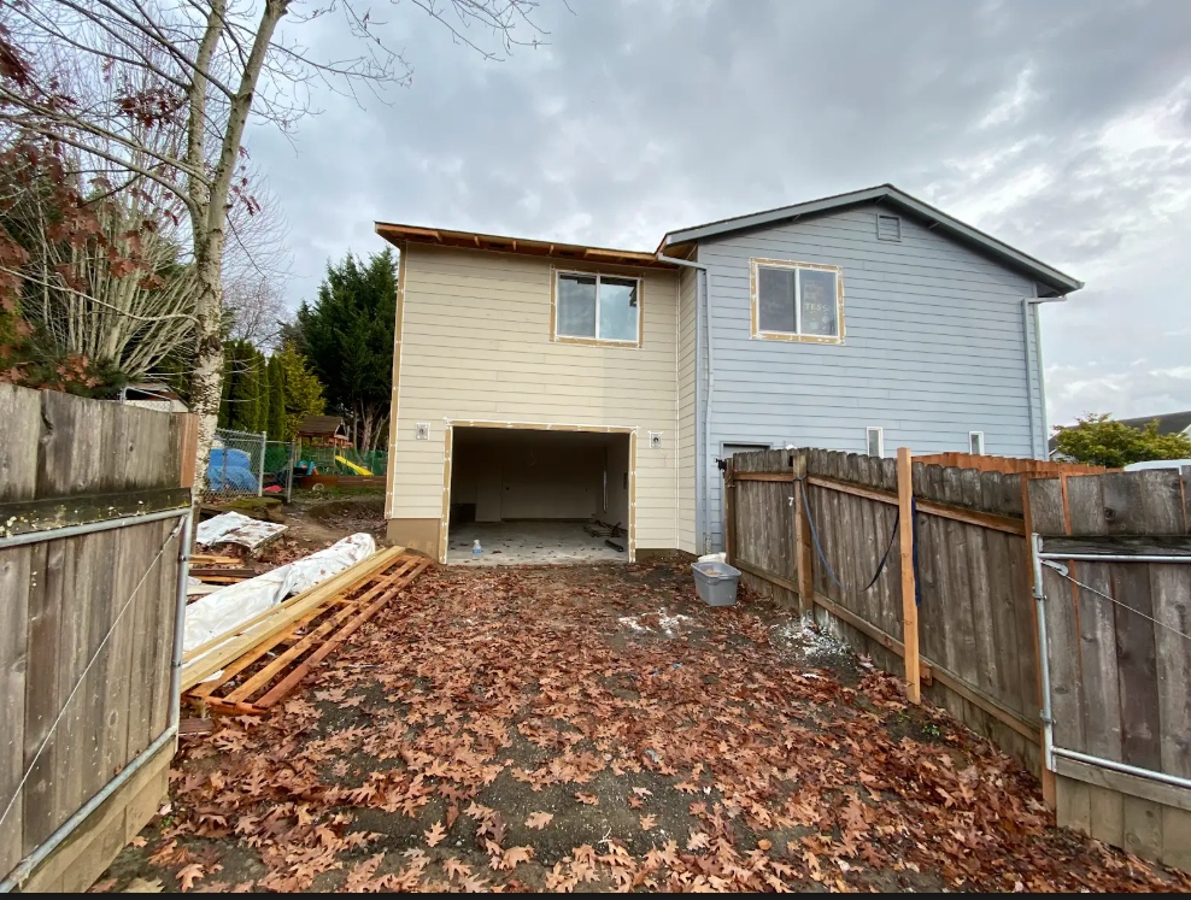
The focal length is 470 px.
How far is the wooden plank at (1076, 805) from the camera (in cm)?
254.5
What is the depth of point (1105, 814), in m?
2.457
